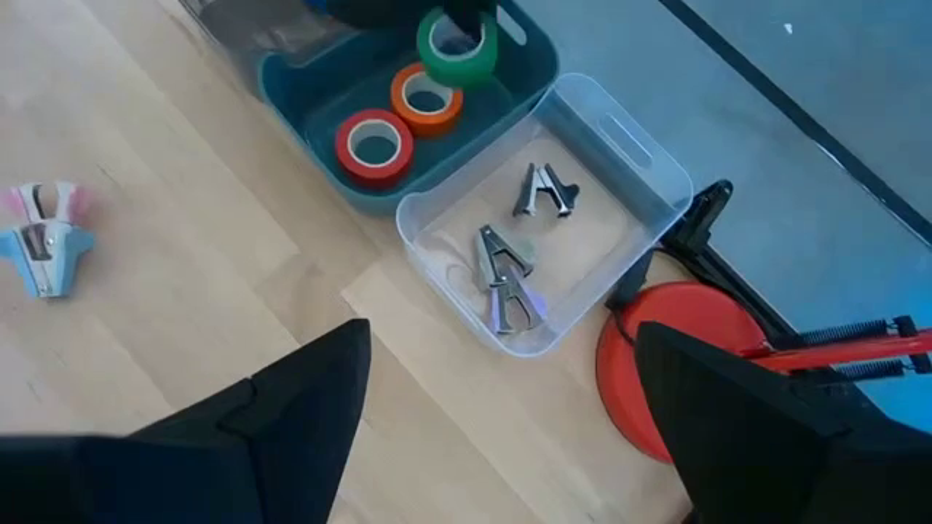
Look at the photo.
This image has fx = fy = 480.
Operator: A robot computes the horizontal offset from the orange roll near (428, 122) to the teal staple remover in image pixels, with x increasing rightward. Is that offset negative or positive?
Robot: negative
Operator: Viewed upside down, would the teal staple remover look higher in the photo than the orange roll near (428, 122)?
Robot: yes
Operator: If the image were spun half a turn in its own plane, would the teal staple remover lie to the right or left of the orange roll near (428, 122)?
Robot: right
